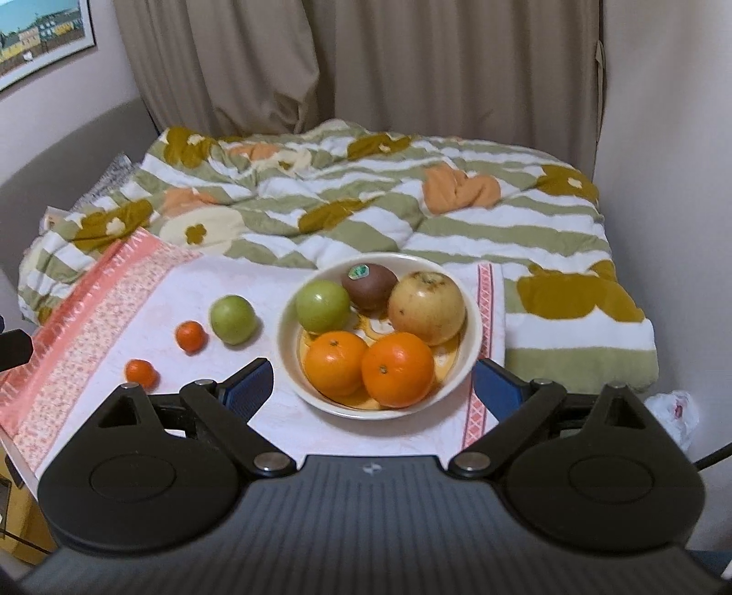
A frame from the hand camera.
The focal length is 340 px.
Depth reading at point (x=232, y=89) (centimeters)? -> 126.2 centimeters
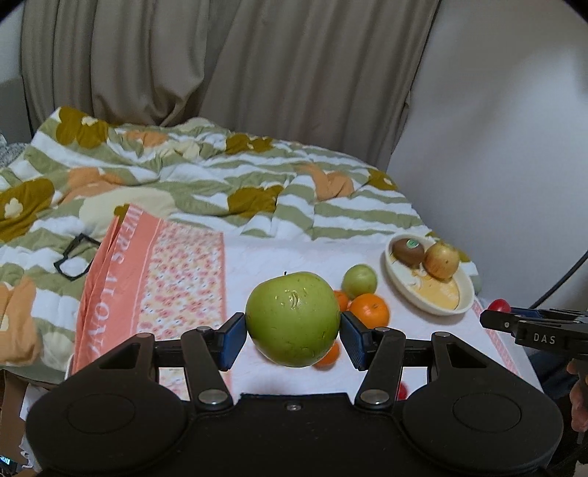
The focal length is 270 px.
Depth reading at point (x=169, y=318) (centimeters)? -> 30.0 centimeters
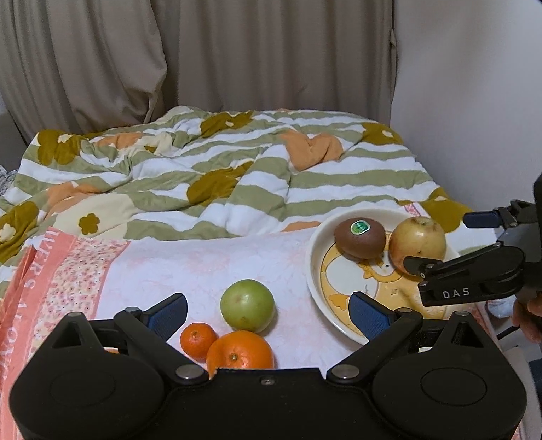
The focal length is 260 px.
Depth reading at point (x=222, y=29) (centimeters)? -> 100.6 centimeters
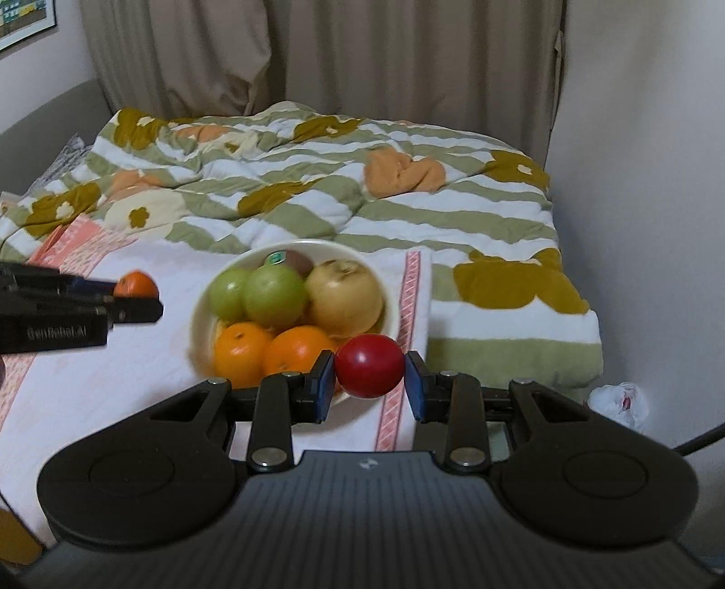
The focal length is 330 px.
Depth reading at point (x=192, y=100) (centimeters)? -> 122.3 centimeters
